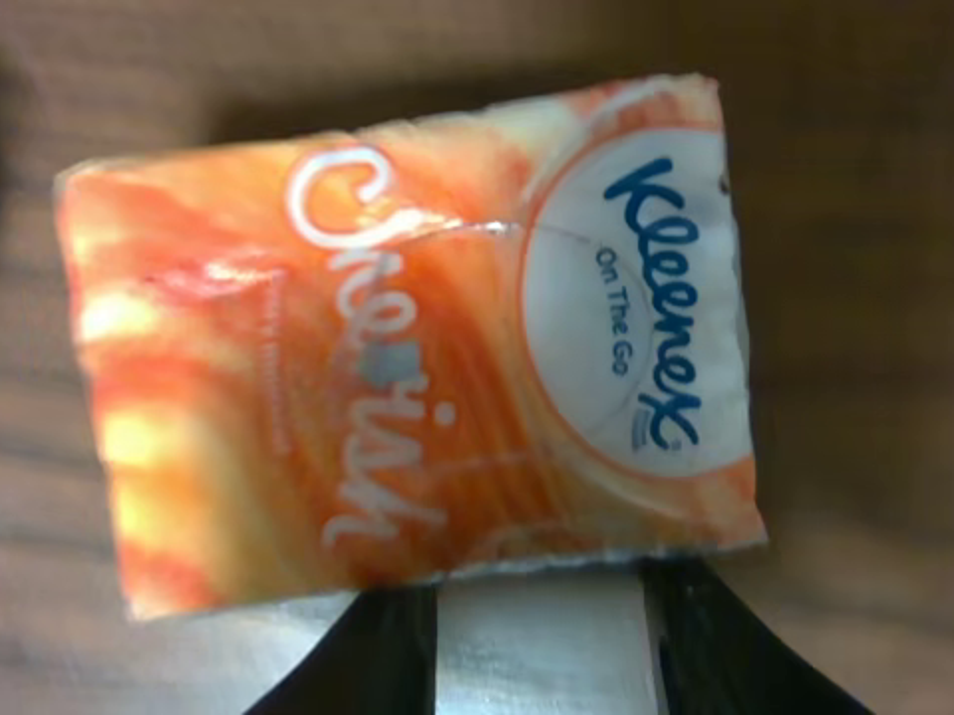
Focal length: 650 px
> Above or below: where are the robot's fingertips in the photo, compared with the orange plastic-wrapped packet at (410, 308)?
below
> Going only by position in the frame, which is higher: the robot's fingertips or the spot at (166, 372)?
the spot at (166, 372)
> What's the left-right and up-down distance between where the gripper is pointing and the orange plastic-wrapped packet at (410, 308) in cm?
left 1.2, up 4.6
